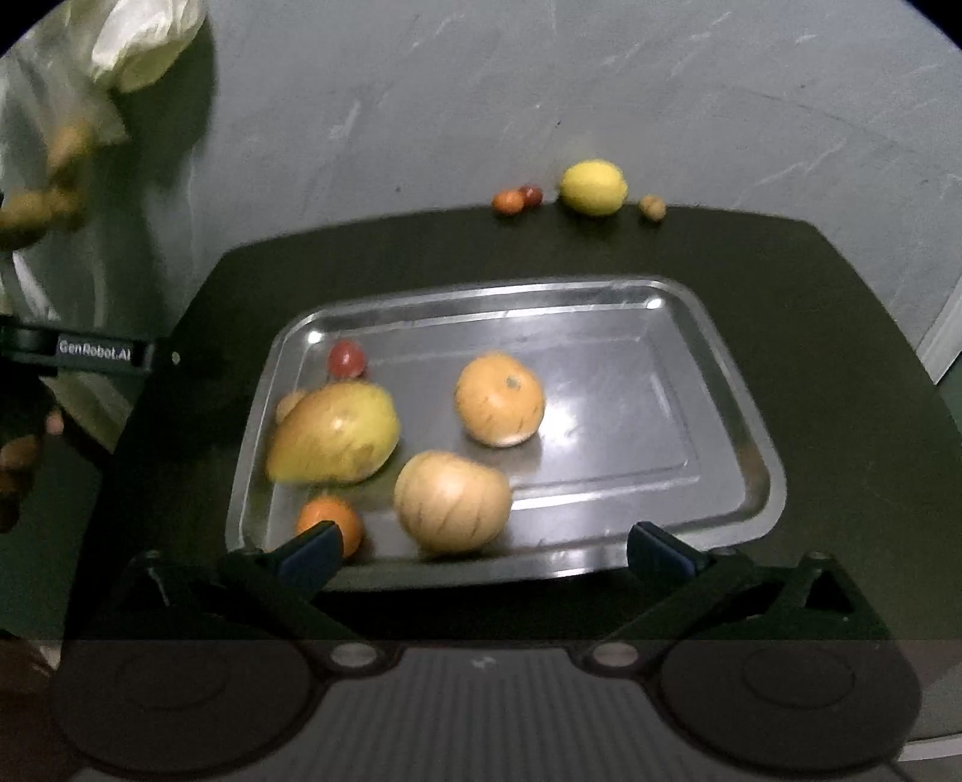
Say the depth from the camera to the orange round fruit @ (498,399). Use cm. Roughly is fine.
That's 21 centimeters.

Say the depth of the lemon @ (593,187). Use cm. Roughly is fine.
That's 32 centimeters.

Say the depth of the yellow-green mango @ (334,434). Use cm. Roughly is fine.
That's 20 centimeters.

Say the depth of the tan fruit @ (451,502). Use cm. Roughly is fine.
That's 18 centimeters.

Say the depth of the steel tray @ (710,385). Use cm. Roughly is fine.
That's 25 centimeters.

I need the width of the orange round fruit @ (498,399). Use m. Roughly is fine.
I'd put it at 0.04 meters.

